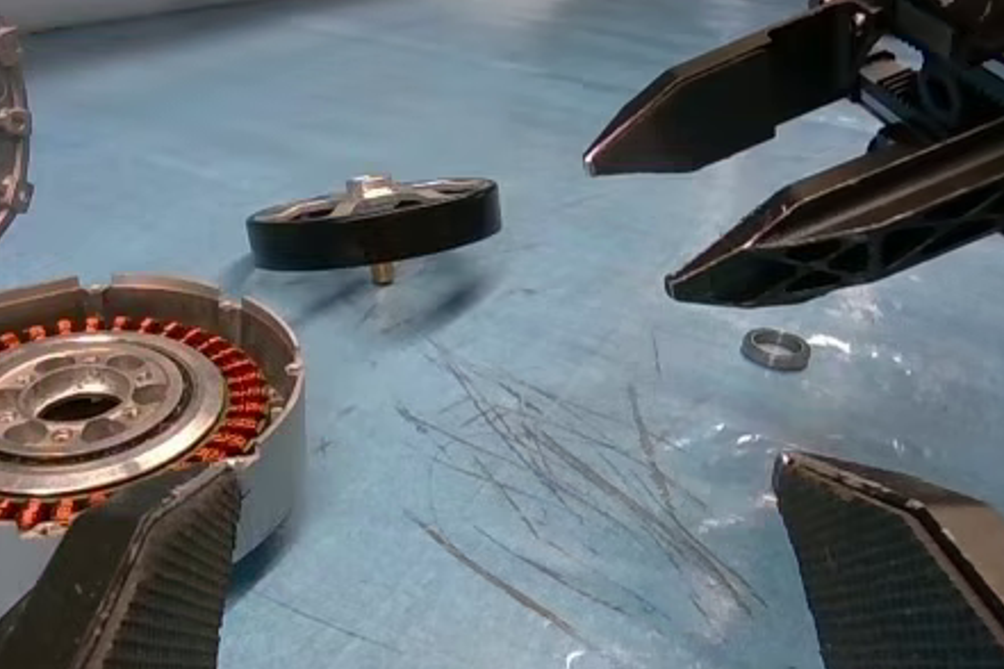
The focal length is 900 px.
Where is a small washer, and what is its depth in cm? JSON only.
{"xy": [777, 344], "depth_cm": 29.8}
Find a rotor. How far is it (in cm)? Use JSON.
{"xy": [374, 224], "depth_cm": 27.1}
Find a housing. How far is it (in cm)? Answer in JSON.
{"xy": [62, 433], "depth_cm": 17.7}
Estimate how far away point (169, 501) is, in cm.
8.6
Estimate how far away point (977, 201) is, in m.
0.17
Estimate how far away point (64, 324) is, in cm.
21.8
